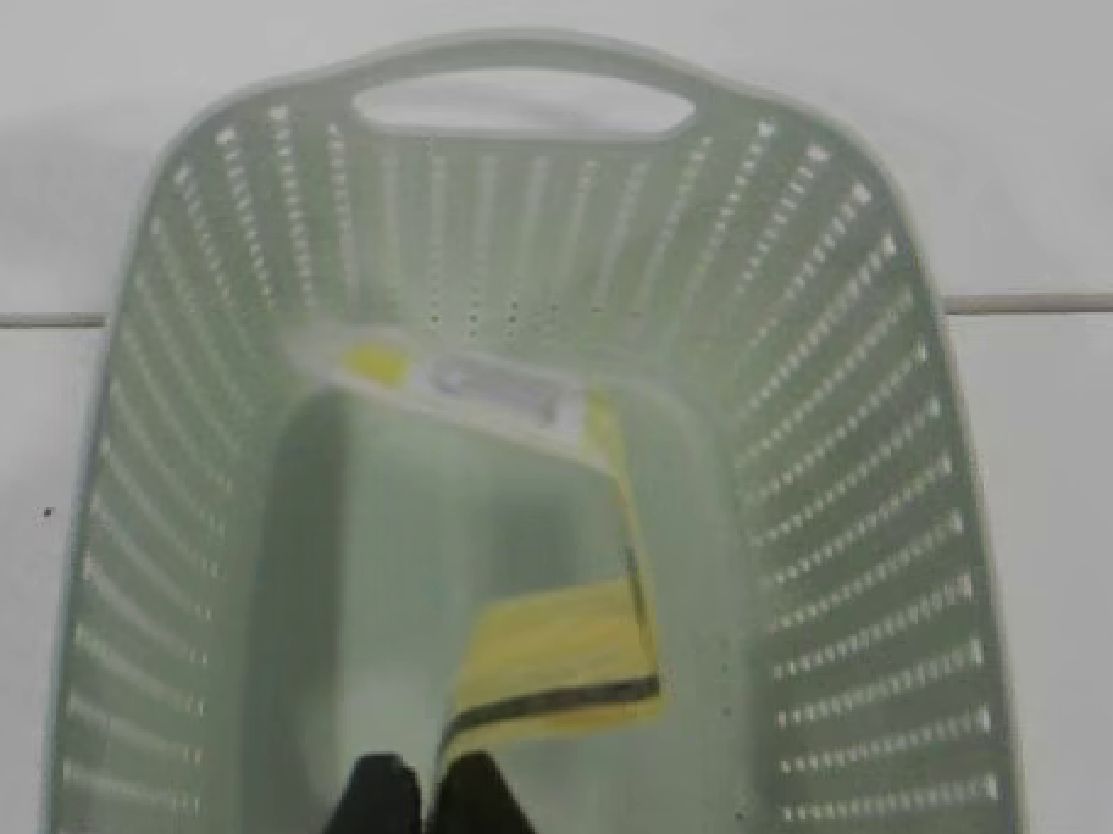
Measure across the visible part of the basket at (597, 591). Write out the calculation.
Actual size: about 15.8 cm
Edges: (74, 555), (994, 619)
Size in pixels = sqrt((994 - 74)^2 + (619 - 555)^2) = 922 px
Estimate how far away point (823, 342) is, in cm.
25.1
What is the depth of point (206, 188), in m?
0.242
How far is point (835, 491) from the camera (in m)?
0.254
